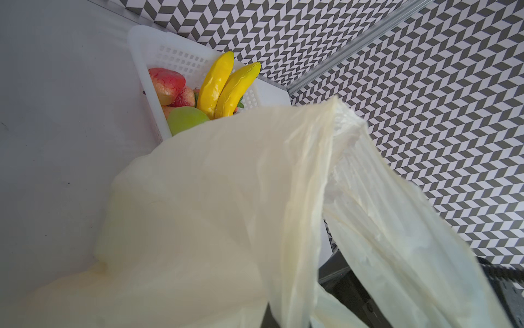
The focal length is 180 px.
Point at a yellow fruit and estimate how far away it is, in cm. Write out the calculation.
Position in the image: (243, 78)
Edges: (226, 83), (243, 94)
Size in pixels = sqrt((243 - 226)^2 + (94 - 83)^2) = 20 px
True size: about 4.2 cm
Distance from the camera = focal length * true size / size in pixels = 180 * 4.2 / 20 = 37.8 cm
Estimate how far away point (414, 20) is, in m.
0.588
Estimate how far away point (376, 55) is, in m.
0.659
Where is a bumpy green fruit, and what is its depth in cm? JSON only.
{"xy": [184, 117], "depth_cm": 30.1}
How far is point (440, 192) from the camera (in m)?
0.619
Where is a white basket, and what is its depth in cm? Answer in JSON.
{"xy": [159, 49], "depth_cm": 29.9}
